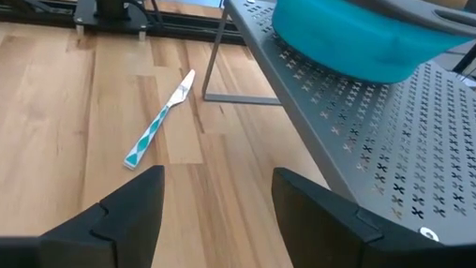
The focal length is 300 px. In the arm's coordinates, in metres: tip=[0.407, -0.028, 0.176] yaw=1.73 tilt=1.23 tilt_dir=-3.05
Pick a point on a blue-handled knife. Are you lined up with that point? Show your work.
Blue-handled knife: pixel (154, 127)
Where the gripper would land, going straight down: below the picture
Offset right in the picture ≈ -0.031 m
Offset up in the picture ≈ 0.220 m
Picture right, in the arm's axes = (cos(yaw), sin(yaw)) = (cos(1.73), sin(1.73)) = (-0.159, 0.987)
Picture up, in the arm's axes = (-sin(yaw), cos(yaw)) = (-0.987, -0.159)
Move = offset right × picture right + offset up × picture up = -0.031 × (-0.159, 0.987) + 0.220 × (-0.987, -0.159) = (-0.212, -0.066) m
Target = tip + move = (0.407, -0.028) + (-0.212, -0.066) = (0.195, -0.094) m
Length of the move = √((-0.212)² + (-0.066)²) = 0.222 m
Lined up (within 0.02 m)? 0.222 ≥ 0.02, so no
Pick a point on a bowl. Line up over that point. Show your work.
Bowl: pixel (359, 31)
Where the gripper would land, going straight down: below the picture
Offset right in the picture ≈ 0.103 m
Offset up in the picture ≈ 0.136 m
Picture right, in the arm's axes = (cos(yaw), sin(yaw)) = (cos(1.73), sin(1.73)) = (-0.159, 0.987)
Picture up, in the arm's axes = (-sin(yaw), cos(yaw)) = (-0.987, -0.159)
Move = offset right × picture right + offset up × picture up = 0.103 × (-0.159, 0.987) + 0.136 × (-0.987, -0.159) = (-0.151, 0.080) m
Target = tip + move = (0.407, -0.028) + (-0.151, 0.080) = (0.256, 0.052) m
Length of the move = √((-0.151)² + 0.080²) = 0.171 m
Lined up to begin with (within 0.02 m)? 0.171 ≥ 0.02, so no
